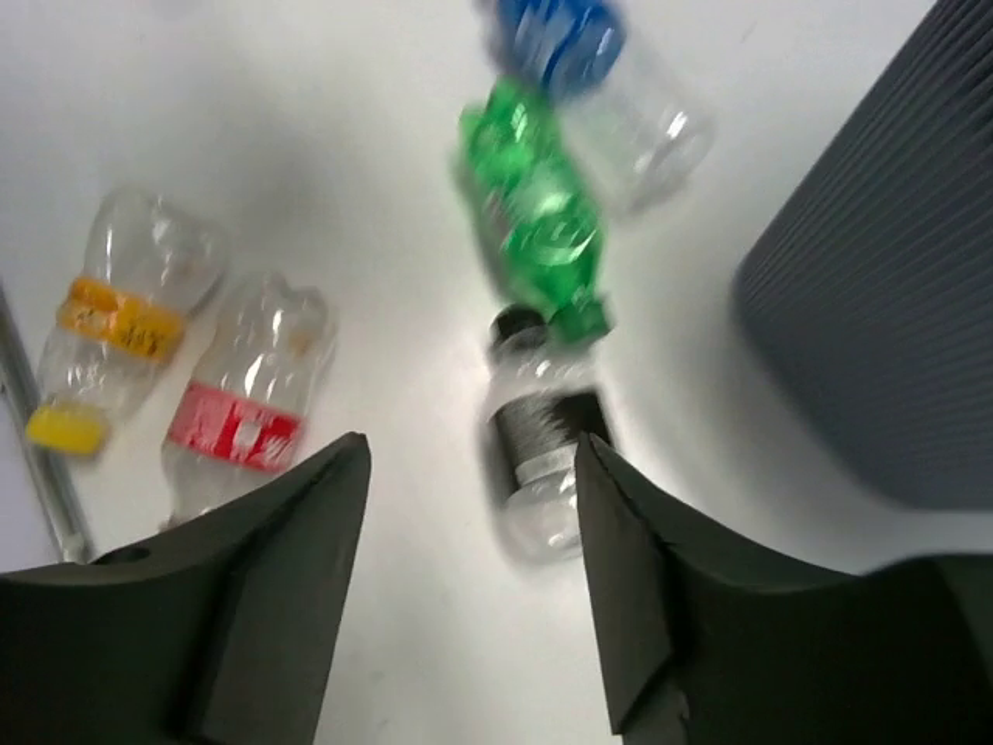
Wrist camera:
Q1. Seen from behind a backlit sign showing this photo, does the green bottle at pixel [539, 221] appear to the right or left of the red label at pixel [222, 426]?
A1. left

Q2. Which way, left or right in the image, would the red label at pixel [222, 426] be shoved if the green bottle at pixel [539, 221] were pushed straight into it?
A2. left

